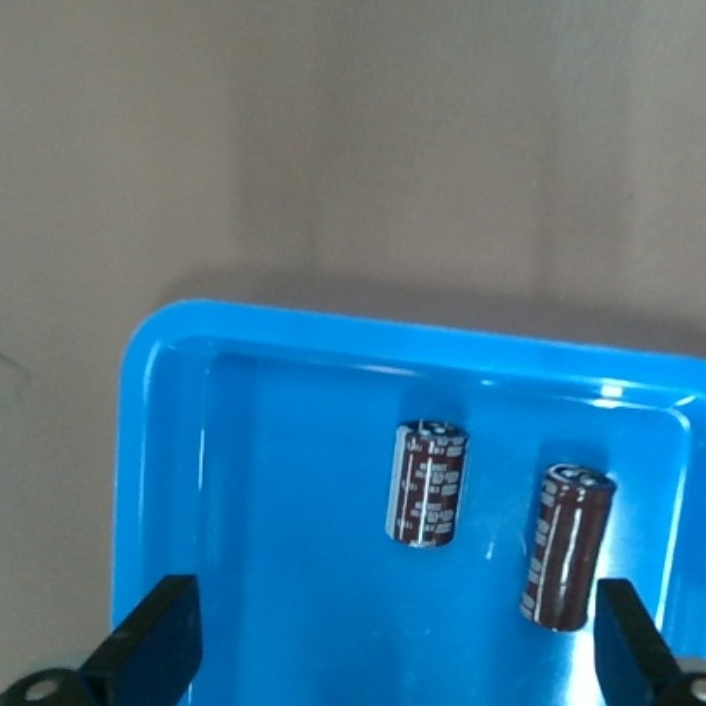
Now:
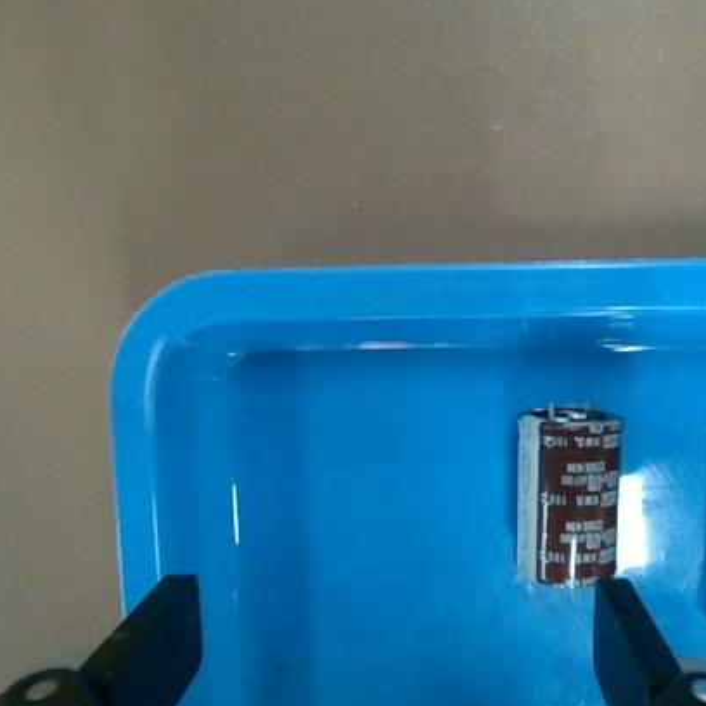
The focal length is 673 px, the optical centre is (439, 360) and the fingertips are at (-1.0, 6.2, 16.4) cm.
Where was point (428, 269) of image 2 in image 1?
[344, 319]
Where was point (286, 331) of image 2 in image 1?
[248, 346]
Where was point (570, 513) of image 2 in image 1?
[418, 496]
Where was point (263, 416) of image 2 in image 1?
[229, 398]
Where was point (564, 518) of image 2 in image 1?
[414, 499]
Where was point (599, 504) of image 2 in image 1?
[440, 493]
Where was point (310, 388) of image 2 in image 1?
[264, 383]
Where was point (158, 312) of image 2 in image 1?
[158, 322]
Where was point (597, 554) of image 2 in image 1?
[435, 526]
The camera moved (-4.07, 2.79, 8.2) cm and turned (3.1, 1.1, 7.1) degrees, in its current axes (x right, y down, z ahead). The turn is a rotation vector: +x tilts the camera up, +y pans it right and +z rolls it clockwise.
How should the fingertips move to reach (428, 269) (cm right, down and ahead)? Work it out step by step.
Same point in image 1: (344, 319)
Lens distortion: small
Without the rotation = (344, 319) rotated by (-3.1, -1.1, -7.1) degrees = (329, 368)
Shift in x = 329 - 428 = -99 px
Pixels from centre = 329 - 439 = -110 px
Depth = (focal length × move right - pixels from centre × move ahead) / shift = (673 × (-4.07) - (-110) × 8.2) / (-99) = (-2739.11 - (-902)) / (-99) = -1837.11 / (-99) = 18.6 cm
Right of the camera = (x - centre x) × depth / focal length = (428 - 439) × 18.6 / 673 = -0.3 cm
Down from the camera = (y - centre y) × depth / focal length = (269 - 360) × 18.6 / 673 = -2.5 cm
Offset = (right, down, depth) - fingertips = (-0.3, -2.5, 18.6) - (-1.0, 6.2, 16.4) = (0.7, -8.7, 2.2) cm
Between the fingers? no
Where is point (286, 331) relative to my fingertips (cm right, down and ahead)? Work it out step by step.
Same point in image 1: (248, 346)
Lens distortion: small
Without the rotation = (248, 346) rotated by (-3.1, -1.1, -7.1) degrees = (236, 407)
Shift in y = 407 - 331 = 76 px
Pixels from centre = 407 - 360 = 47 px
Depth = (focal length × move down - pixels from centre × move ahead) / shift = (673 × 2.79 - 47 × 8.2) / 76 = (1877.67 - 385.4) / 76 = 1492.27 / 76 = 19.6 cm
Right of the camera = (x - centre x) × depth / focal length = (286 - 439) × 19.6 / 673 = -4.5 cm
Down from the camera = (y - centre y) × depth / focal length = (331 - 360) × 19.6 / 673 = -0.8 cm
Offset = (right, down, depth) - fingertips = (-4.5, -0.8, 19.6) - (-1.0, 6.2, 16.4) = (-3.5, -7.0, 3.2) cm
Between the fingers? no
